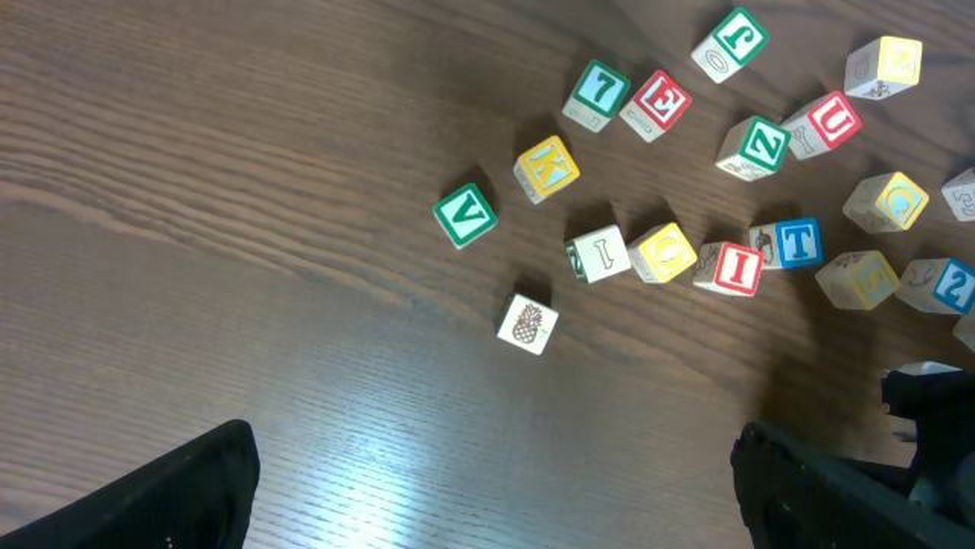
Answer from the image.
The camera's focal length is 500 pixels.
lateral offset of the pale block at (529, 319) from the gripper fingers?
2.4 centimetres to the right
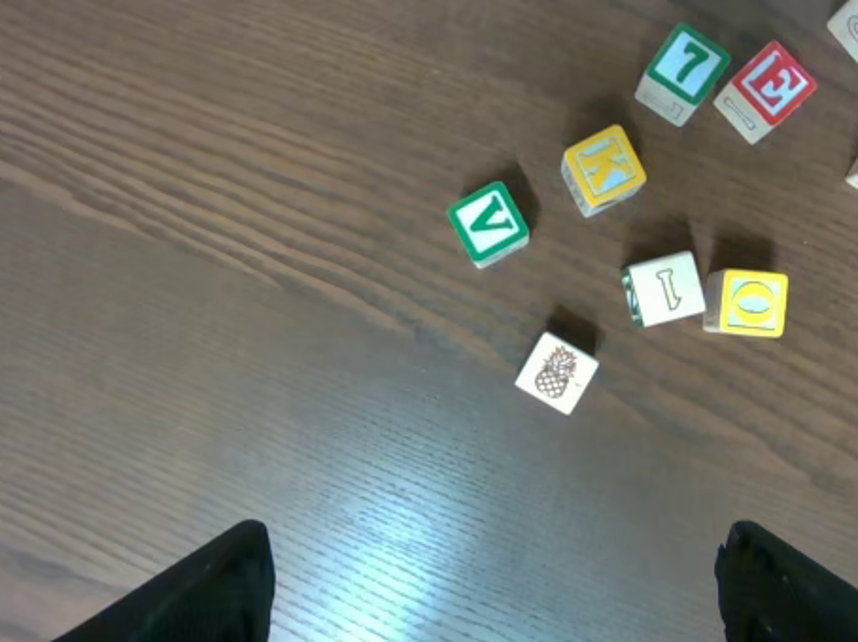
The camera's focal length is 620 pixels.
lateral offset of the pineapple-picture block at (558, 369) from the gripper fingers?
3.3 centimetres to the right
